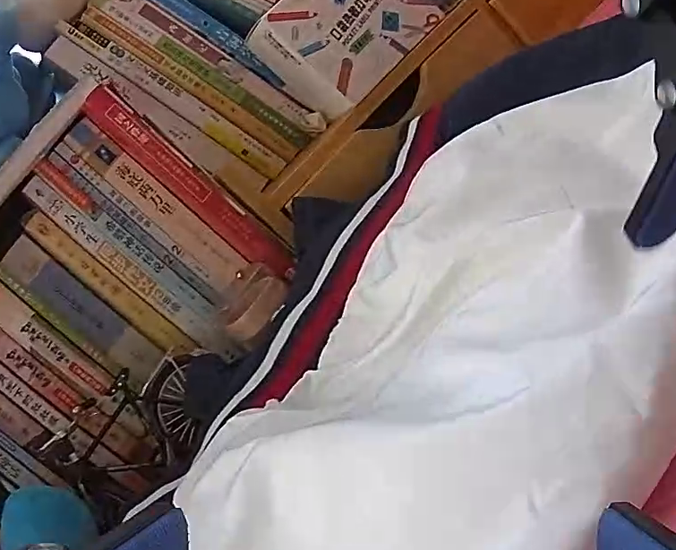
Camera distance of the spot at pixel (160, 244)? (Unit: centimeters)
~46.2 cm
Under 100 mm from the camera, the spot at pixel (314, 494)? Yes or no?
No
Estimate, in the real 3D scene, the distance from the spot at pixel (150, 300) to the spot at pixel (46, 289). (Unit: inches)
~3.0 in
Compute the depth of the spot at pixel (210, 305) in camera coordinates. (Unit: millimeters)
~466 mm
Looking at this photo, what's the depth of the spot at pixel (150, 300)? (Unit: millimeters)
~458 mm
